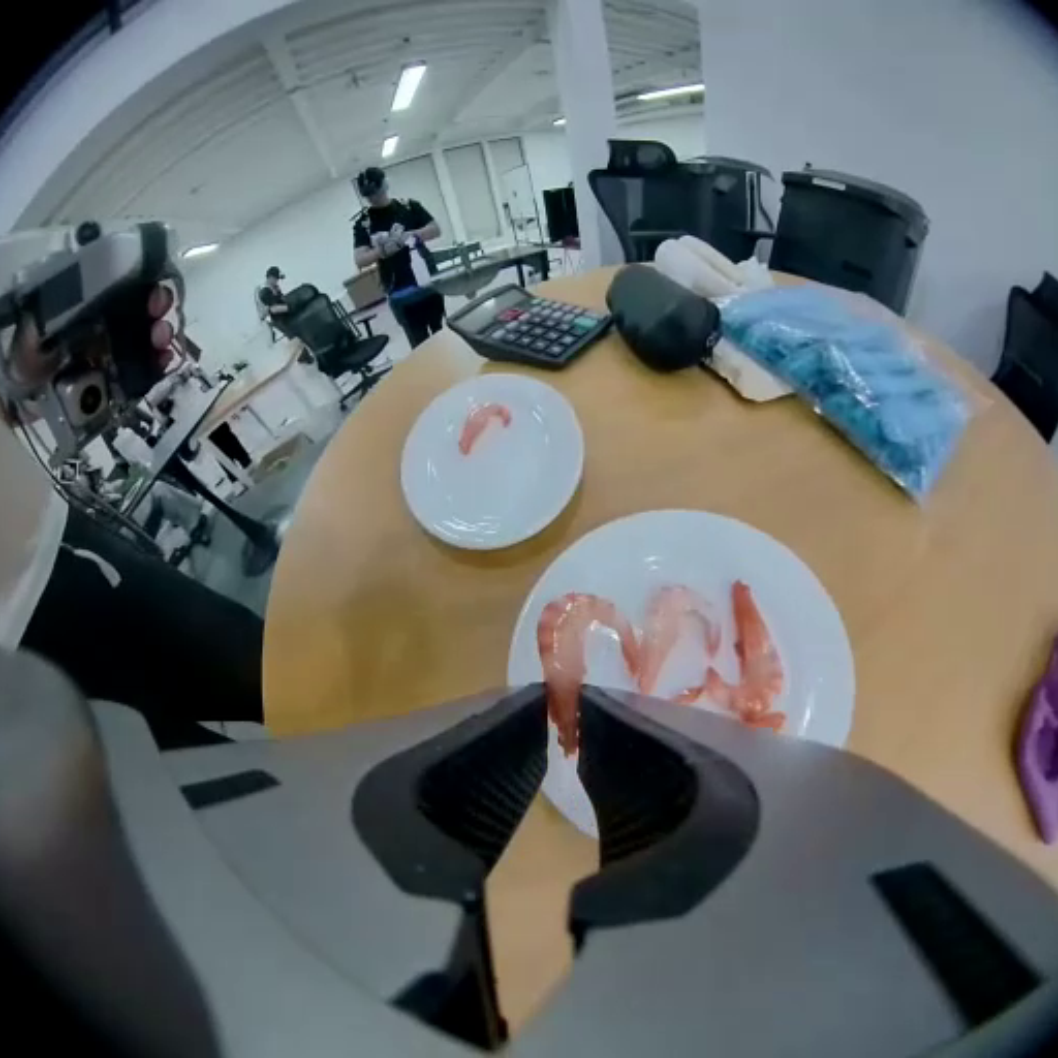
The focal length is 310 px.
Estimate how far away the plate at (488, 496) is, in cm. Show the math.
True size ≈ 12.2 cm
Edges: (407, 503), (575, 419)
Apparent size = √((575 - 407)² + (503 - 419)²) = 188 px
Distance = focal length · true size / apparent size = 310 · 12.2 / 188 = 20.1 cm
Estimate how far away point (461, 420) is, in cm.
22.6
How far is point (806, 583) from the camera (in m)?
0.129
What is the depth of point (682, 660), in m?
0.129
